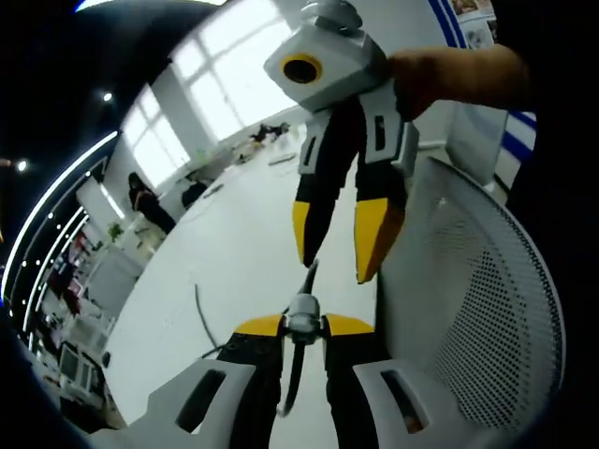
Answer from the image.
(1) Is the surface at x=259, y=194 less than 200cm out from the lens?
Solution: yes
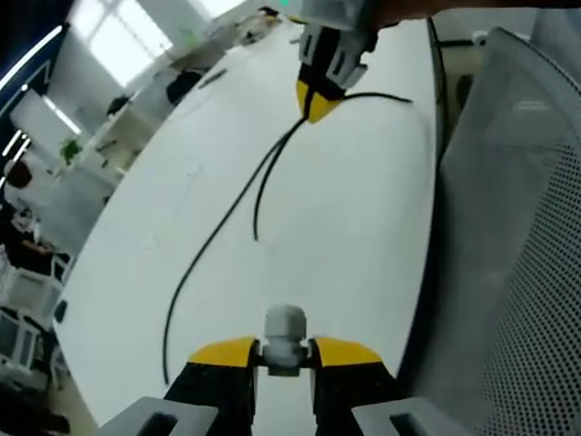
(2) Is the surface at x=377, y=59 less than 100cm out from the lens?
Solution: yes
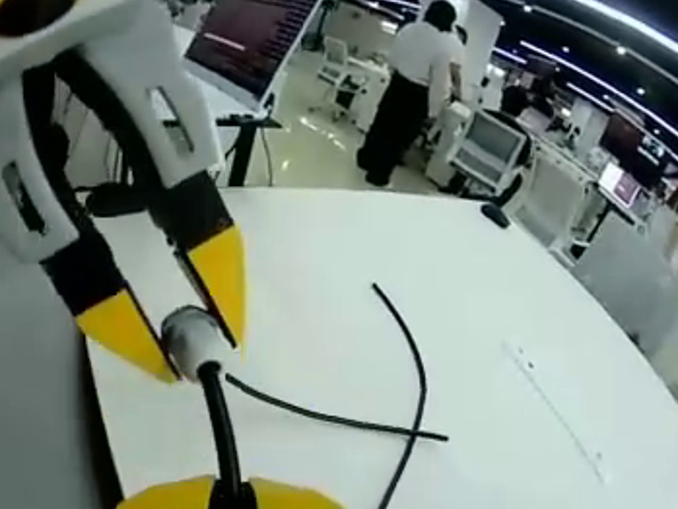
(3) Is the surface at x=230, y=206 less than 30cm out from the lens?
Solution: no
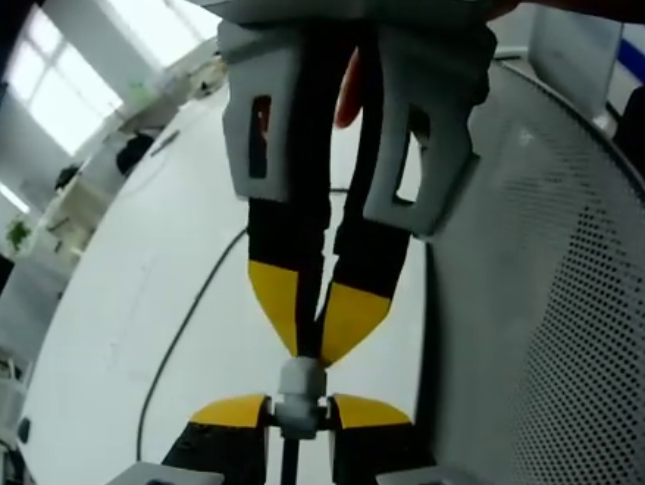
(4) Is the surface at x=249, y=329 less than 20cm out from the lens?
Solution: no
